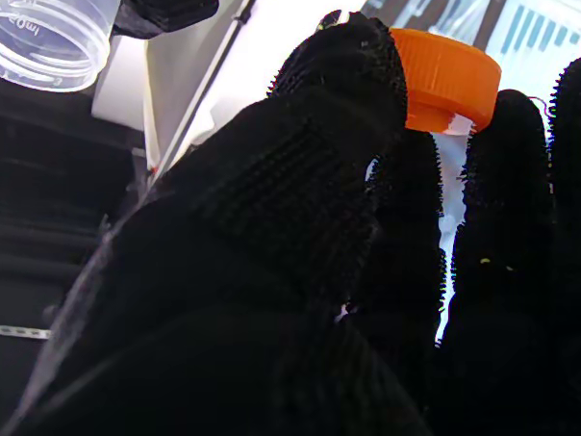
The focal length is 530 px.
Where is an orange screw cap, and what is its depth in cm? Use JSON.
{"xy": [444, 82], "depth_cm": 11.6}
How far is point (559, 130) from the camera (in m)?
0.114
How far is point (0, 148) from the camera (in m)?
3.046
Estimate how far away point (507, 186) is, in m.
0.131
